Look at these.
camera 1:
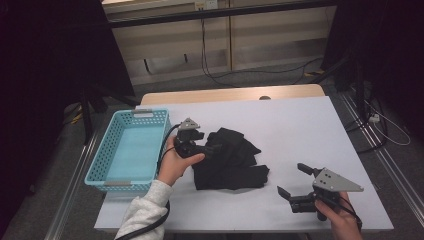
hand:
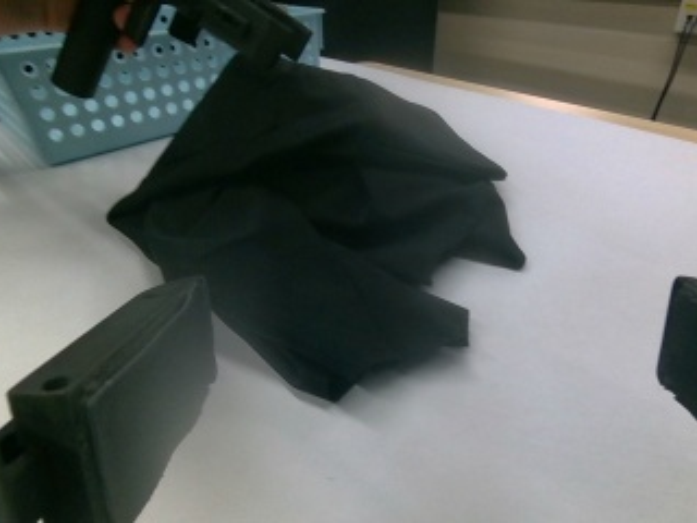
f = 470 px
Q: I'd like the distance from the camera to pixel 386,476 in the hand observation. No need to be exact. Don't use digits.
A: Fifteen centimetres
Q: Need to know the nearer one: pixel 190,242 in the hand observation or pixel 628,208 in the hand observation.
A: Pixel 190,242 in the hand observation
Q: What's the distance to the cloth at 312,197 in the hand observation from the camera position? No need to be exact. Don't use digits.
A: Twenty-five centimetres
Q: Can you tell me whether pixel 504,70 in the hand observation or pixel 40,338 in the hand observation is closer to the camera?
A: Pixel 40,338 in the hand observation
